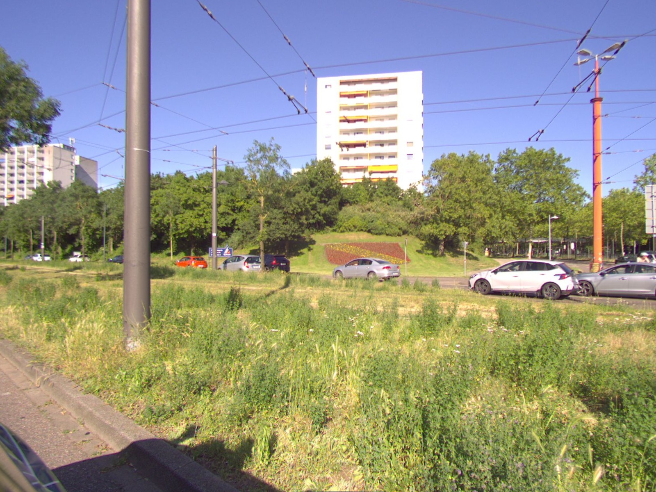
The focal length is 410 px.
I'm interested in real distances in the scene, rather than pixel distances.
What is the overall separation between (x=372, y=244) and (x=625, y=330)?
135 ft

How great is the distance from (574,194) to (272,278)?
225 feet

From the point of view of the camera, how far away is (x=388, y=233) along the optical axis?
51.2 meters

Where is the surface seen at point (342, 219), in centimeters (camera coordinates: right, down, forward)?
(195, -335, 5210)

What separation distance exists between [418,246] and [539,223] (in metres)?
41.3

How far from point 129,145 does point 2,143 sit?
46.7 ft

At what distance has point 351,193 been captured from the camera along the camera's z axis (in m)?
57.8

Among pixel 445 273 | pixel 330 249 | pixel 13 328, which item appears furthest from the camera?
pixel 330 249

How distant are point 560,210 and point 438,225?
32.0 m

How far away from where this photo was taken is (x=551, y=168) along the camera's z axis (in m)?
67.9

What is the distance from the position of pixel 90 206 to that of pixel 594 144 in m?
44.6

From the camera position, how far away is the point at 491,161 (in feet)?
240

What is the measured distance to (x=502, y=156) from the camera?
71.5 meters

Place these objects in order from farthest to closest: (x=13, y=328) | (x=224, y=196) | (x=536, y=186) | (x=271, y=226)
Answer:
(x=536, y=186), (x=224, y=196), (x=271, y=226), (x=13, y=328)

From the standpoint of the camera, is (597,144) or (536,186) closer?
(597,144)

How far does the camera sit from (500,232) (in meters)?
67.6

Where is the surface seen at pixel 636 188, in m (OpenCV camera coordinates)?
(40.18, -7.29, 51.80)

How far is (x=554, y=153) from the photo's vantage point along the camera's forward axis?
65.6 metres

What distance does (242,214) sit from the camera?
54.0 meters

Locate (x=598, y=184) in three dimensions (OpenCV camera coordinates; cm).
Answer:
(1483, -327, 2188)

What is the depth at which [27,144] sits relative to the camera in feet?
45.8

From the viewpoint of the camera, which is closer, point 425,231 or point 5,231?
point 425,231

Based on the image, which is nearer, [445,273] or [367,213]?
[445,273]
